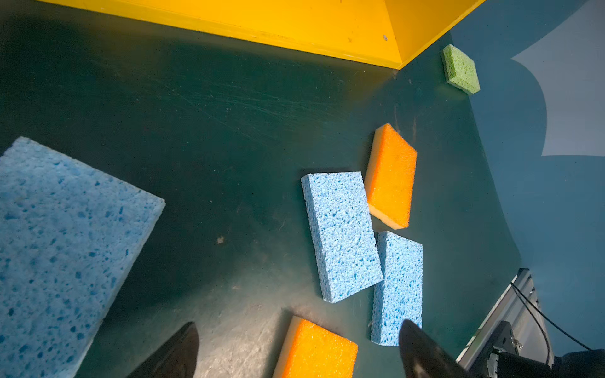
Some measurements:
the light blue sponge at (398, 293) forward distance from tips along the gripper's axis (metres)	0.119
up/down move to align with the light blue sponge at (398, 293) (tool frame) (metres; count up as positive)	-0.109
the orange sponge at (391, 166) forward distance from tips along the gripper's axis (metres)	0.203
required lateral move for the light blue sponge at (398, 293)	right
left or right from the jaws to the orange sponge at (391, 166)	right
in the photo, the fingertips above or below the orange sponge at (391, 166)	below
